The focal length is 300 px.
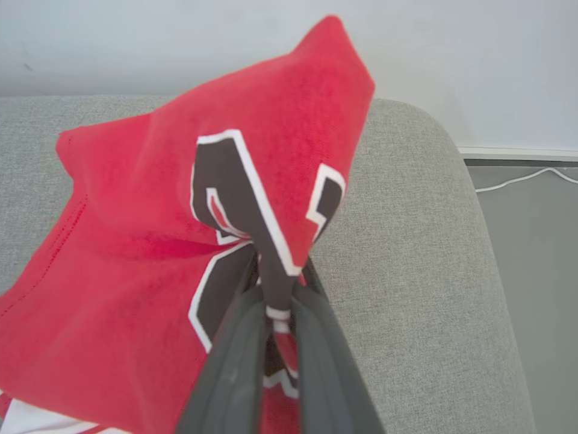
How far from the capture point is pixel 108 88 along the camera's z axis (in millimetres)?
363

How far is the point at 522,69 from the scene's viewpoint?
376 mm

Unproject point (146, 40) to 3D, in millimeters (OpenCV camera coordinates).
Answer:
(-151, -187, 305)

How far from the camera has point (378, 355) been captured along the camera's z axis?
0.629 feet

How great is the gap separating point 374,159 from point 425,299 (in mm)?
120

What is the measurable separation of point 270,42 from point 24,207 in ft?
0.894

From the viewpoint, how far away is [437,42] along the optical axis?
12.76 inches

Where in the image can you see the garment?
(135,271)

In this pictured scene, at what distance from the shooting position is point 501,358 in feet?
0.672

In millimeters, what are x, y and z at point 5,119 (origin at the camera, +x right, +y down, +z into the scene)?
(-224, -77, 222)

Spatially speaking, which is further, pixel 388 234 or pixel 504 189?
pixel 504 189

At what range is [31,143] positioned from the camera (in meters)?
0.215

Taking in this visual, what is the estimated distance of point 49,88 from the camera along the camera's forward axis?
14.03 inches

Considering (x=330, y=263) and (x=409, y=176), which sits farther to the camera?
(x=409, y=176)

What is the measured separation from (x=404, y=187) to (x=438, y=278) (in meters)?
0.078

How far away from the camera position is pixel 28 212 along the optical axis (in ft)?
0.634

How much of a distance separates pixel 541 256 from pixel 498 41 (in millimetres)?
527

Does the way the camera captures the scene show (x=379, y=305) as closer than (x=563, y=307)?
Yes
